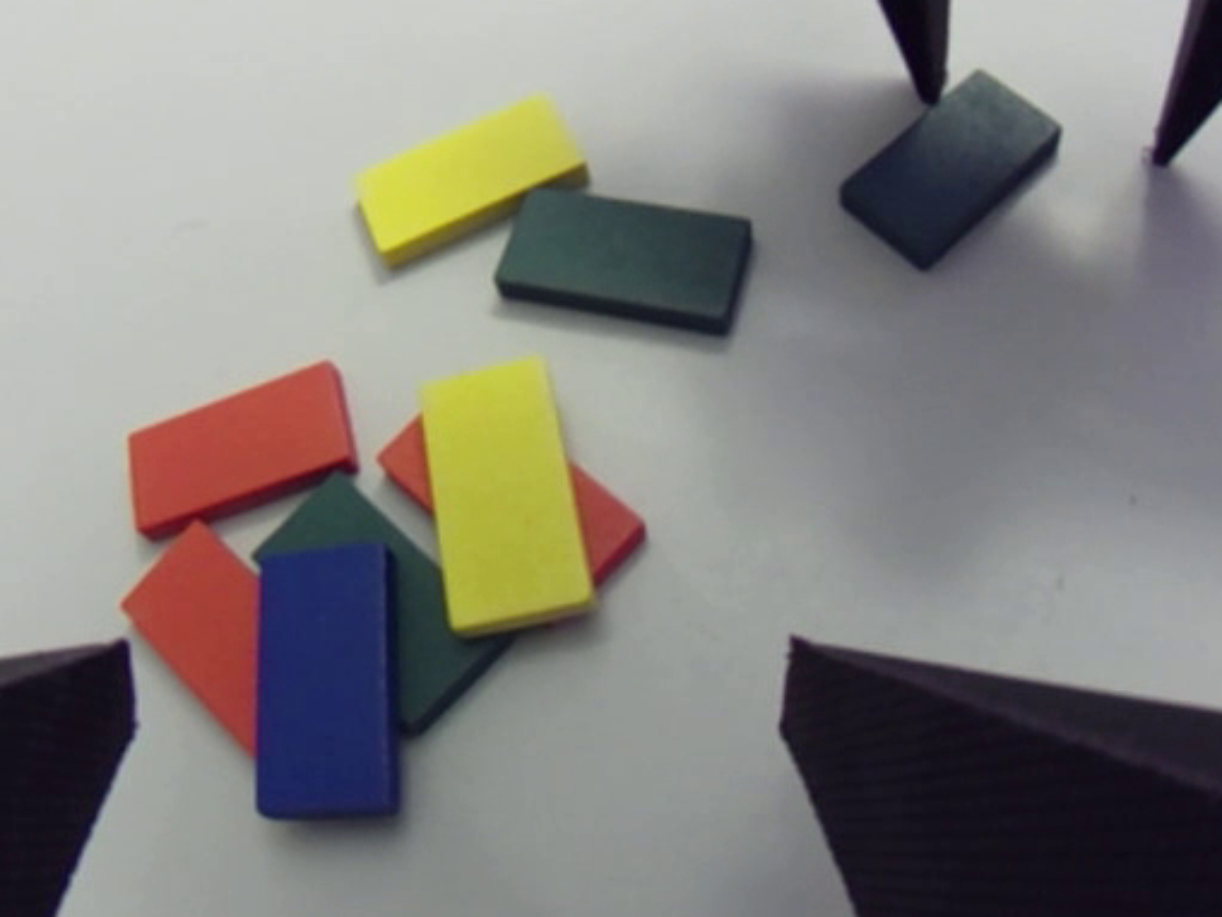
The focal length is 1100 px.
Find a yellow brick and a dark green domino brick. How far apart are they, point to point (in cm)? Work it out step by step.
Yellow brick: at (460, 181), depth ~ 20.4 cm
Dark green domino brick: at (621, 258), depth ~ 18.6 cm
Offset across the image ~ 3.2 cm
Depth offset = 20.4 - 18.6 = 1.8 cm
Distance = sqrt(offset across the image**2 + depth offset**2) = sqrt(3.2**2 + 1.8**2) = 3.7 cm
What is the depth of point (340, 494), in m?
0.179
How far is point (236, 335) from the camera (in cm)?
20.9
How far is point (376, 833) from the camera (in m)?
0.155
